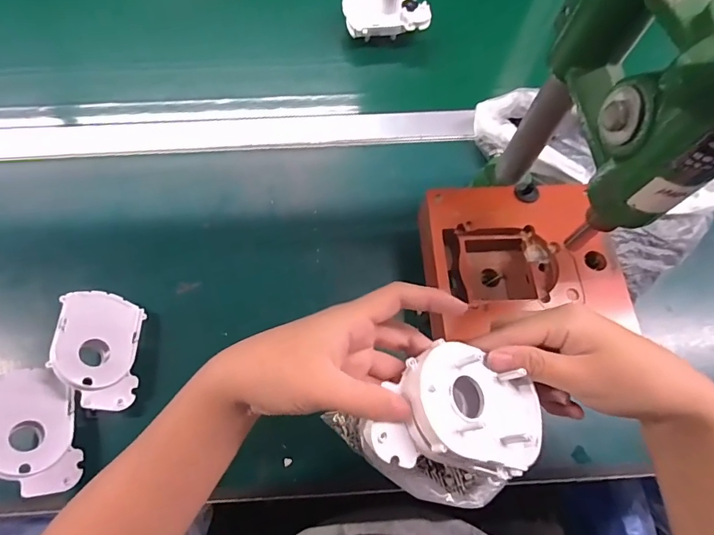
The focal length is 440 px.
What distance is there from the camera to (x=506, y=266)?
0.40 metres

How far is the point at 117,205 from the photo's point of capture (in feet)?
1.45

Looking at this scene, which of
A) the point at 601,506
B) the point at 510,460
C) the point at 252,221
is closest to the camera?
the point at 510,460

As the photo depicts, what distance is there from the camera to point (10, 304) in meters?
0.40

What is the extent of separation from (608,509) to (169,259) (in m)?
0.56

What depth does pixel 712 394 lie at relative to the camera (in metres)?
0.26

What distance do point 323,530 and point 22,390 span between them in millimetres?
307

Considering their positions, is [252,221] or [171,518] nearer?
[171,518]

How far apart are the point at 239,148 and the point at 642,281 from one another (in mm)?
421

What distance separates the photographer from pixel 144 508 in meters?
0.25

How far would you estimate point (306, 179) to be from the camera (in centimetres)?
46.9

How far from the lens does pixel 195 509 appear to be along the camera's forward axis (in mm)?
273

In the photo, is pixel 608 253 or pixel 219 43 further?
pixel 219 43

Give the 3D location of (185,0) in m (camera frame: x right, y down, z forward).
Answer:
(-0.402, -0.622, 1.005)

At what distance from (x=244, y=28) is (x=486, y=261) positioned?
3.200 ft

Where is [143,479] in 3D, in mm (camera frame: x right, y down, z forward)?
(-128, 127, 253)

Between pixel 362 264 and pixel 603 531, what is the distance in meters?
0.41

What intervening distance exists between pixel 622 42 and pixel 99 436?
48.1 cm

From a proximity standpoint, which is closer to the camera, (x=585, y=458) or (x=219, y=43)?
(x=585, y=458)

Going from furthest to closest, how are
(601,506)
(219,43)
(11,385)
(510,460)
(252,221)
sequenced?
(219,43), (601,506), (252,221), (11,385), (510,460)

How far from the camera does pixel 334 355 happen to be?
0.789 ft

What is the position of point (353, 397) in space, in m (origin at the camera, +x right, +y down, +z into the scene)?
(-0.003, 0.071, 0.237)

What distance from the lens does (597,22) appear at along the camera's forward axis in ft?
0.91
